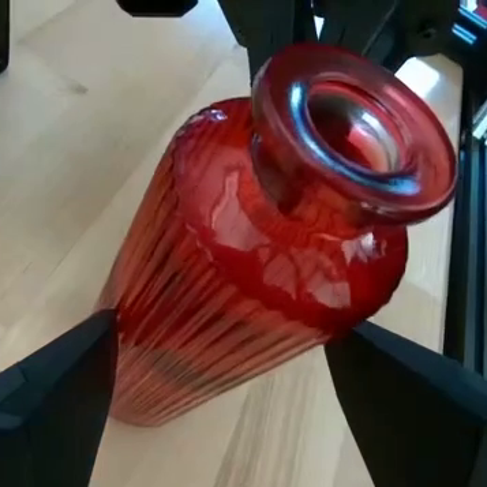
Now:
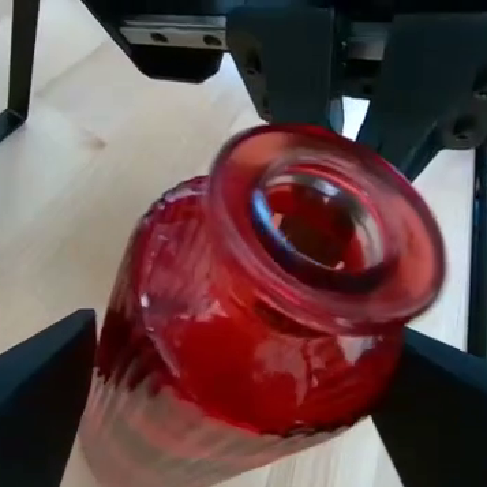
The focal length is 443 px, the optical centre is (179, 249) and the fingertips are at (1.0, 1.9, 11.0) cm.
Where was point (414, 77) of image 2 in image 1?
out of view
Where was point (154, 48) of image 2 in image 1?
out of view
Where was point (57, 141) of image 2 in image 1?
[39, 87]
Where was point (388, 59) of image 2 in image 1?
out of view
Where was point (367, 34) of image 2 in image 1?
out of view
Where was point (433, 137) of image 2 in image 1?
[400, 37]
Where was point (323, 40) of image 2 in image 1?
out of view
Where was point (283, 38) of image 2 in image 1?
out of view
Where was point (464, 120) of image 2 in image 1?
[427, 20]
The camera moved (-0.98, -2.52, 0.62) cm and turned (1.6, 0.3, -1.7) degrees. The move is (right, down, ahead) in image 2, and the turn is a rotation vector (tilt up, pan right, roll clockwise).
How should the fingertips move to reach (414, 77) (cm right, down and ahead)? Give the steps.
Match in image 1: out of view, so can't triangulate
Depth by eye ≈ 10.1 cm
Right of the camera = (x - centre x) × depth / focal length = (414 - 179) × 10.1 / 443 = 5.4 cm
Down from the camera = (y - centre y) × depth / focal length = (77 - 249) × 10.1 / 443 = -3.9 cm
From the fingertips = (right, down, depth) - fingertips = (5.4, -3.9, 10.1) - (1.0, 1.9, 11.0) = (4.4, -5.8, -0.9) cm
Between the fingers? no
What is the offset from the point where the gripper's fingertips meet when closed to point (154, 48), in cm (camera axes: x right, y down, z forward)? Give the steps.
Match in image 1: out of view, so can't triangulate
Depth by eye ≈ 16.9 cm
Right of the camera = (x - centre x) × depth / focal length = (154 - 179) × 16.9 / 443 = -1.0 cm
Down from the camera = (y - centre y) × depth / focal length = (48 - 249) × 16.9 / 443 = -7.7 cm
From the fingertips = (right, down, depth) - fingertips = (-1.0, -7.7, 16.9) - (1.0, 1.9, 11.0) = (-2.0, -9.6, 5.9) cm
Between the fingers? no
